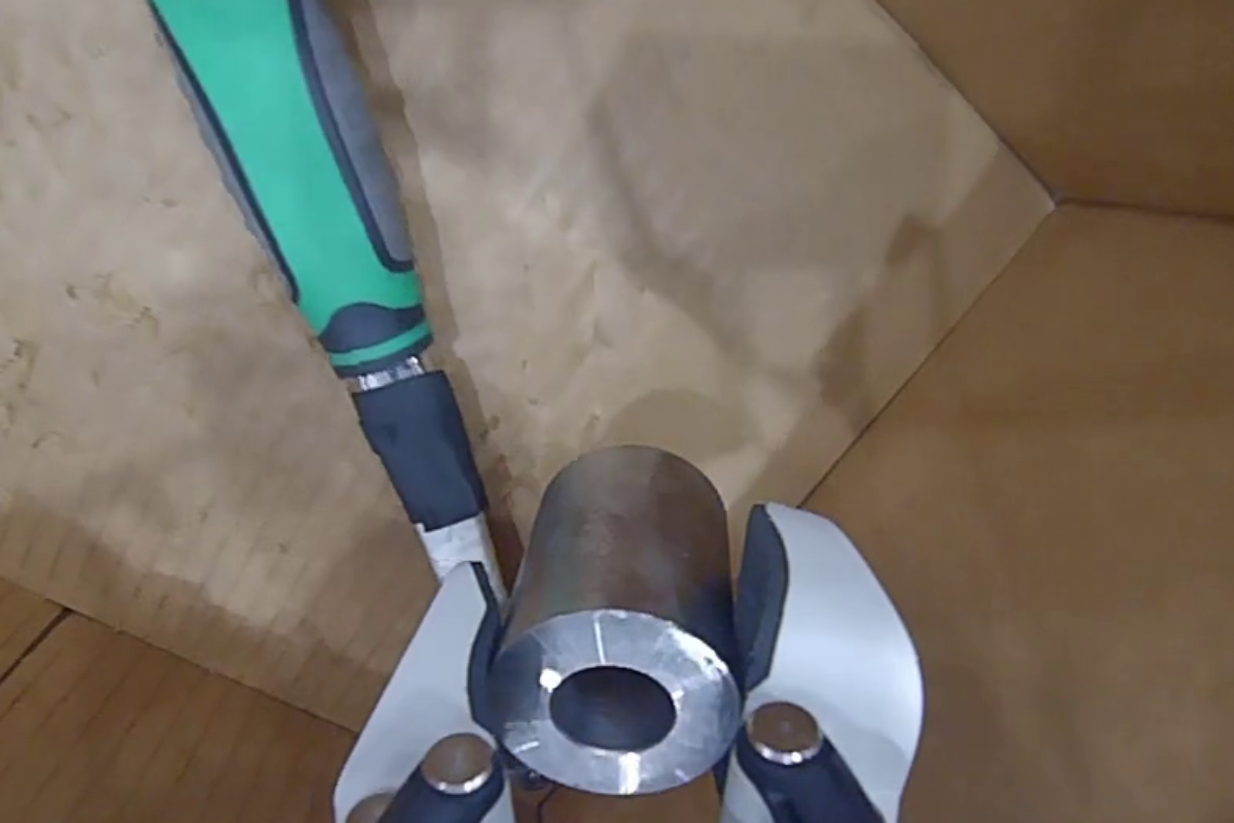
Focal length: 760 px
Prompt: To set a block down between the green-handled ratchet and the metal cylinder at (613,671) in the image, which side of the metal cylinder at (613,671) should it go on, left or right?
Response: left

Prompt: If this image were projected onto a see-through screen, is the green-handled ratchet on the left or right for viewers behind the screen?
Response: right

